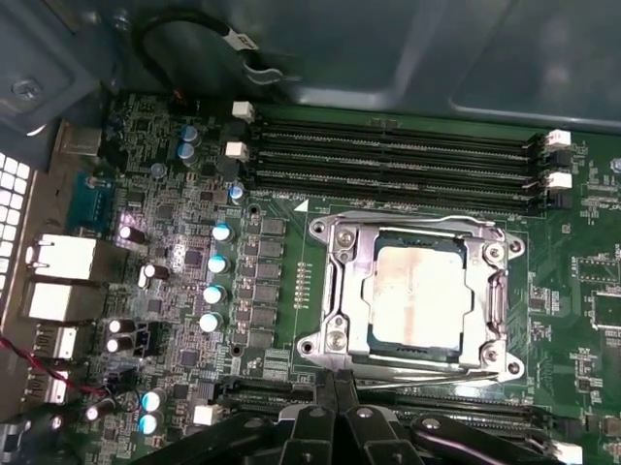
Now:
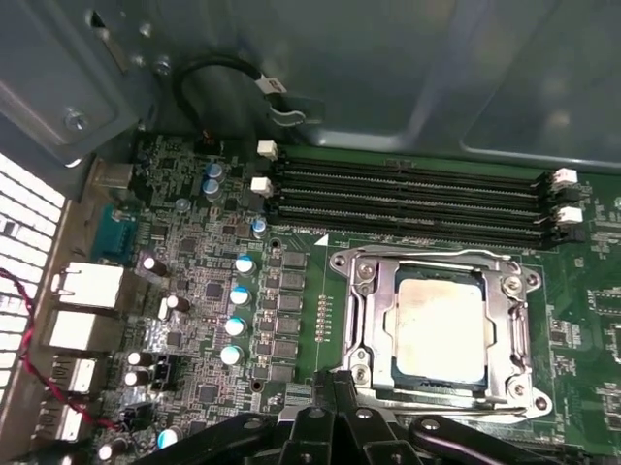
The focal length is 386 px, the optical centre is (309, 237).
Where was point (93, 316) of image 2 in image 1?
[69, 288]
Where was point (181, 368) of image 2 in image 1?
[163, 334]
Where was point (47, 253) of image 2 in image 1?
[15, 226]
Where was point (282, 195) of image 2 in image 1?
[260, 159]
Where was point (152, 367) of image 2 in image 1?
[134, 334]
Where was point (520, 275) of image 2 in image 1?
[503, 242]
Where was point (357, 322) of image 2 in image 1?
[335, 289]
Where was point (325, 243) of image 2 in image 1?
[305, 209]
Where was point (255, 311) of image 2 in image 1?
[234, 278]
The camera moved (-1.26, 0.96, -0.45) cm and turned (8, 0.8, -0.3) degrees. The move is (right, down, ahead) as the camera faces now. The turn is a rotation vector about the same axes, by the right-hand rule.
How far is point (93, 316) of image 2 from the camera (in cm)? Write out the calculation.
Match in image 1: (69, 288)
Lens distortion: small
Corrected for the turn = (69, 288) rotated by (-8, -0.8, 0.3) degrees = (54, 344)
Disparity in x = 54 - 93 = -39 px
Pixels from centre = 54 - 309 = -255 px
Depth = (focal length · move right - pixels from centre · move ahead) / disparity = (386 · (-1.26) - (-255) · (-0.45)) / (-39) = (-486.36 - 114.75) / (-39) = -601.11 / (-39) = 15.4 cm
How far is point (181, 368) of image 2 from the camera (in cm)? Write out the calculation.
Match in image 1: (163, 334)
Lens distortion: small
Corrected for the turn = (163, 334) rotated by (-8, -0.8, 0.3) degrees = (149, 394)
Disparity in x = 149 - 181 = -32 px
Pixels from centre = 149 - 309 = -160 px
Depth = (focal length · move right - pixels from centre · move ahead) / disparity = (386 · (-1.26) - (-160) · (-0.45)) / (-32) = (-486.36 - 72) / (-32) = -558.36 / (-32) = 17.4 cm
